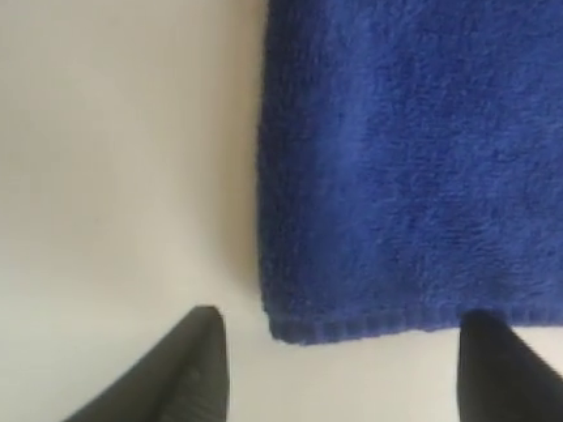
Prompt: How far forward must the end effector still travel before its fingertips draw even with the blue towel @ x=510, y=128? Use millimeters.
Response: 46

Prompt: how do i move the hand so it points straight at the blue towel @ x=510, y=128, left/right and up/down
Use millimeters. Use signs: + is left and up.
Response: -41, 32

